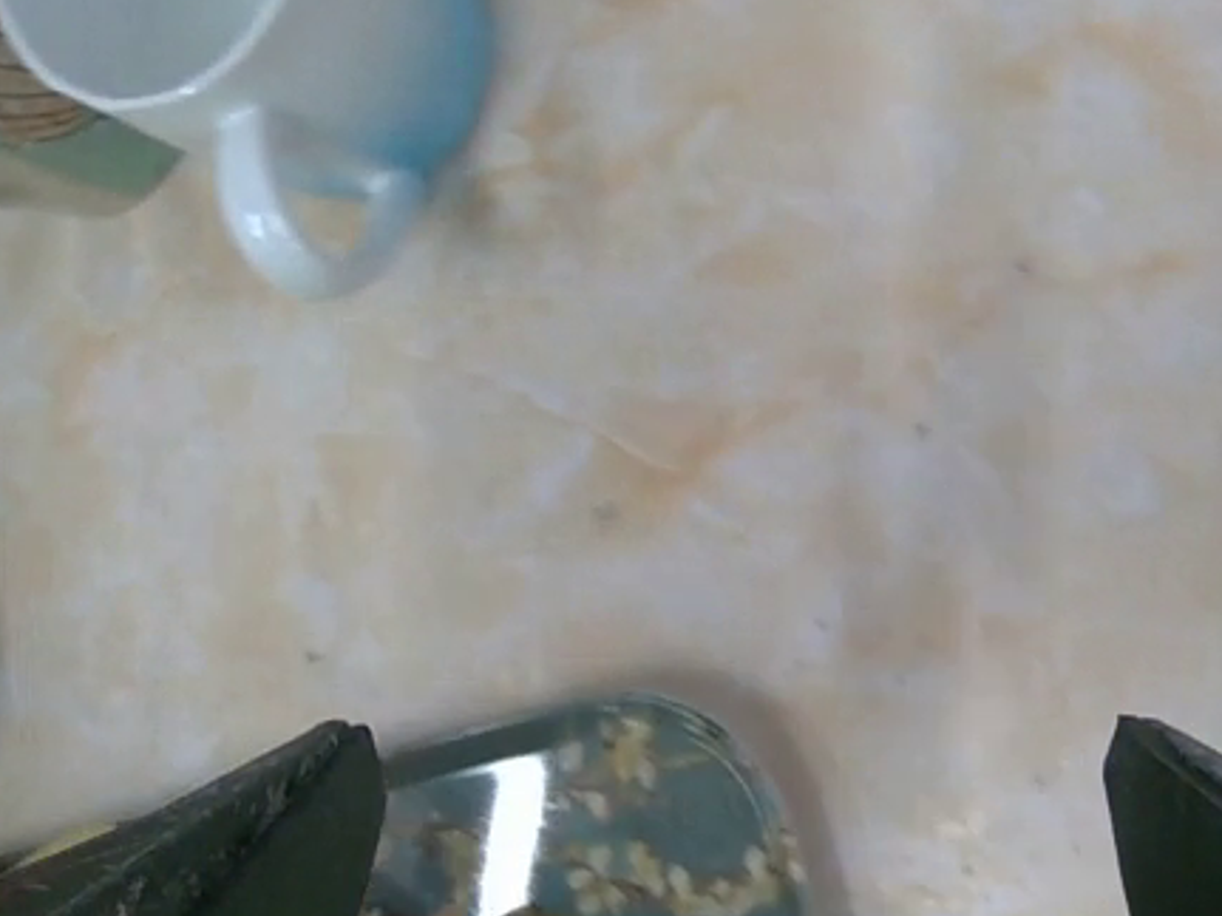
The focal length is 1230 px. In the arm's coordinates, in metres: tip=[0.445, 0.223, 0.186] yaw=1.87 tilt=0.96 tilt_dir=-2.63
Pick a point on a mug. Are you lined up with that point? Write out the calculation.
Mug: pixel (185, 15)
Going straight down, the gripper lands at: (942, 698)
Error right in the image ≈ -0.189 m
Error up in the image ≈ 0.174 m
Image right, in the arm's axes = (cos(yaw), sin(yaw)) = (cos(1.87), sin(1.87)) = (-0.295, 0.956)
Image up, in the arm's axes = (-sin(yaw), cos(yaw)) = (-0.956, -0.295)
Move = error right × image right + error up × image up = -0.189 × (-0.295, 0.956) + 0.174 × (-0.956, -0.295) = (-0.111, -0.232) m
Goal = tip + move = (0.445, 0.223) + (-0.111, -0.232) = (0.334, -0.009) m
Distance to move = √((-0.111)² + (-0.232)²) = 0.257 m
Lined up (within 0.02 m)? 0.257 ≥ 0.02, so no
